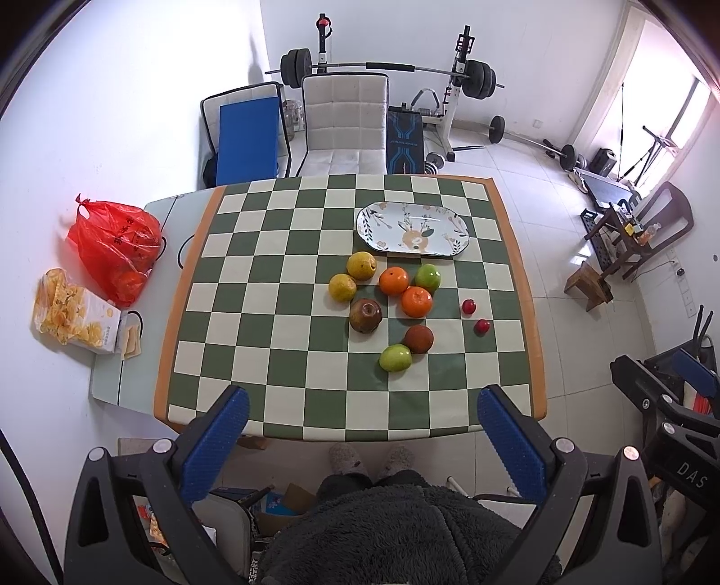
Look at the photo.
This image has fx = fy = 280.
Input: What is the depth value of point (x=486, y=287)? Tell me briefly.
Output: About 23.1 inches from the camera.
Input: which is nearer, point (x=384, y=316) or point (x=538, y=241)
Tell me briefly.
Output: Going with point (x=384, y=316).
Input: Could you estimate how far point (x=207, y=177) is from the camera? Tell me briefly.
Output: Roughly 42.4 inches from the viewpoint.
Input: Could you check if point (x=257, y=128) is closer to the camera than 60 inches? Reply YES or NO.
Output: YES.
